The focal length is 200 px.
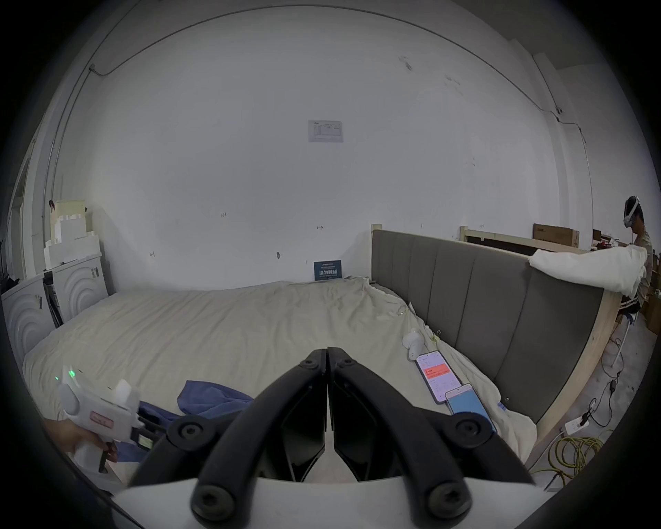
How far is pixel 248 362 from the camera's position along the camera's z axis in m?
0.481

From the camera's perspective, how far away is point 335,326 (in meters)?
0.657

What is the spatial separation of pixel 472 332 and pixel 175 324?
3.439 ft

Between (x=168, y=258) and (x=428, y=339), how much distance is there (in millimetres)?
1550

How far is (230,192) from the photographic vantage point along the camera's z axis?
105.7 centimetres

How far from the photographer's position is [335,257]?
125.5cm

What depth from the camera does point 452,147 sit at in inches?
47.39

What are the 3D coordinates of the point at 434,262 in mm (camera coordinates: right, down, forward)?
(325, -8, 562)

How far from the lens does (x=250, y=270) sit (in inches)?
46.44

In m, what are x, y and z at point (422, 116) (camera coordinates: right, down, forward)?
(0.709, -1.141, 1.115)

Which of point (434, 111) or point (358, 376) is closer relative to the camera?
point (358, 376)

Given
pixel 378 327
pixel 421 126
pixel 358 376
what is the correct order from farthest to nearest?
1. pixel 421 126
2. pixel 378 327
3. pixel 358 376

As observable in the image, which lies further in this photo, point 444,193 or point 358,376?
point 444,193

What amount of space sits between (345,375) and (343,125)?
4.553 feet

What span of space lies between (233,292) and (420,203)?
1369 mm

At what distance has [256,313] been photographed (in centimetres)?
77.3

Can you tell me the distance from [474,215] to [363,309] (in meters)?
1.410

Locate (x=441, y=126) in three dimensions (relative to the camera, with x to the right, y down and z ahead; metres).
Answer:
(0.887, -1.116, 1.149)

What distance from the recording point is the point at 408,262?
722 mm

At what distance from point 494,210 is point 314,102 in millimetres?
1806

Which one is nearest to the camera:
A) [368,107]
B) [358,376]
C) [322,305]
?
[358,376]

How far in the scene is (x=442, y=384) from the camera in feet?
1.162

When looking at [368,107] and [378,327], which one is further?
[368,107]
